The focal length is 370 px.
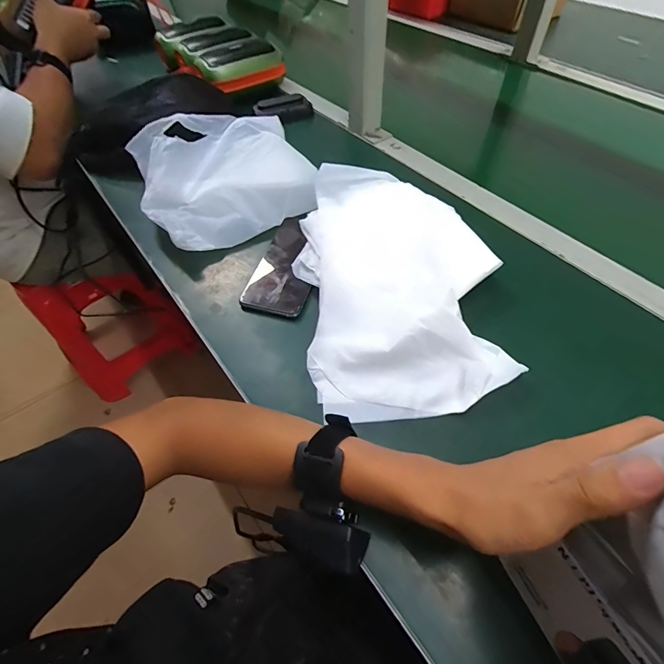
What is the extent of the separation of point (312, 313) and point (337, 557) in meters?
0.236

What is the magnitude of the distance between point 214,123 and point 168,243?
0.234 m

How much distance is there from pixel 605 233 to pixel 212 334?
0.733 m

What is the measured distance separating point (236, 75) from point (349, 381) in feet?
2.209

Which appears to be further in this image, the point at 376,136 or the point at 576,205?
the point at 576,205

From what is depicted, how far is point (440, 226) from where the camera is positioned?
0.427 m

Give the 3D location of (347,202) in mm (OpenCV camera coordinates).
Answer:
(19, -161, 461)

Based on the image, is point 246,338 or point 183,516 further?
point 183,516

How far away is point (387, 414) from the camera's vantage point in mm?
350

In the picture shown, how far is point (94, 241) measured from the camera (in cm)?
81.3

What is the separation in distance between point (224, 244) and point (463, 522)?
1.352 ft

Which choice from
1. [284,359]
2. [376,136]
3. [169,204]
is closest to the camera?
[284,359]

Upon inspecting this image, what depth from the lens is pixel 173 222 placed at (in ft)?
1.549

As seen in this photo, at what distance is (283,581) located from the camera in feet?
1.449

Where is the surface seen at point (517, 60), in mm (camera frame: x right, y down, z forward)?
(398, -581, 797)

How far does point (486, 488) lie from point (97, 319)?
5.428ft

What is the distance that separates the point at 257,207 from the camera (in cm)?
48.9

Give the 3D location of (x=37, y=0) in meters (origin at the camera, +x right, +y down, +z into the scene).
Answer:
(-0.514, -0.578, 0.649)

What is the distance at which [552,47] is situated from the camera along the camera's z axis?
0.995 m

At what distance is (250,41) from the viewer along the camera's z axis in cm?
71.2

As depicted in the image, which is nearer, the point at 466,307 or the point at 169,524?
the point at 466,307

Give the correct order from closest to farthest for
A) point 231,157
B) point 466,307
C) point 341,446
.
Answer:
point 341,446, point 466,307, point 231,157

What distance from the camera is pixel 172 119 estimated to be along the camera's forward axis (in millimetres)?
544
